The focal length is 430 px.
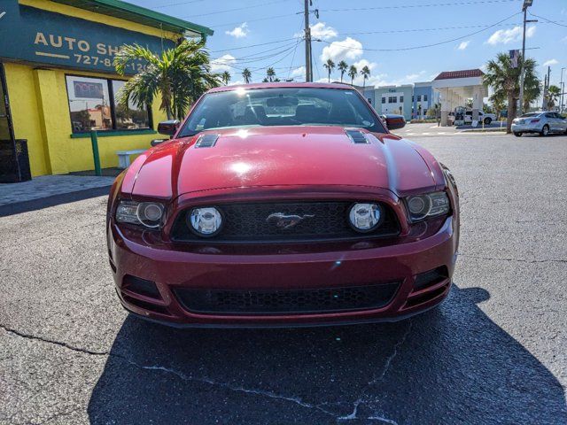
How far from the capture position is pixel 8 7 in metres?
9.44

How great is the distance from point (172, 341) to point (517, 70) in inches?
1457

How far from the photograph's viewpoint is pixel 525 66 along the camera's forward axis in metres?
36.1

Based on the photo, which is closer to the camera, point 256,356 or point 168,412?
point 168,412

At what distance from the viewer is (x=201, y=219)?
198 centimetres

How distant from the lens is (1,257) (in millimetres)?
4152

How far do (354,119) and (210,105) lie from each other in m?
1.19

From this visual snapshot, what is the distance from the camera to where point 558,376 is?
2.02 m

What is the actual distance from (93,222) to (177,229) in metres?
4.03

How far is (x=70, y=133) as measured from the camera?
1193 cm

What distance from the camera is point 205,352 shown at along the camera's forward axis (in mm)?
2293

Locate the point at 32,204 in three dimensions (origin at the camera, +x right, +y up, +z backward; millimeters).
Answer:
(-4163, 140, -7191)

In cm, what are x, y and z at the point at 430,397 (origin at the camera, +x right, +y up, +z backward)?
(64, -81, -189)

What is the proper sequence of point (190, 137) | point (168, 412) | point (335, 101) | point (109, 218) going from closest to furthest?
1. point (168, 412)
2. point (109, 218)
3. point (190, 137)
4. point (335, 101)

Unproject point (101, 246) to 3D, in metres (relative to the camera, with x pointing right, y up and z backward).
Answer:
(-1.82, -0.34, -4.35)

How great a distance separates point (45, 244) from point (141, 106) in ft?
27.8

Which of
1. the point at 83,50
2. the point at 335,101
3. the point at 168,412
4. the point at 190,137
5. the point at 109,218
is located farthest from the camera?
the point at 83,50

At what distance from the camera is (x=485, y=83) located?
34.9m

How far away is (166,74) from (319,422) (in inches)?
447

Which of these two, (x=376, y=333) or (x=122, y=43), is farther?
(x=122, y=43)

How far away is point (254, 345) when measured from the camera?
2350 mm

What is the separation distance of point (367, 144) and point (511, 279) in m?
1.65

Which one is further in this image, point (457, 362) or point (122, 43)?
point (122, 43)
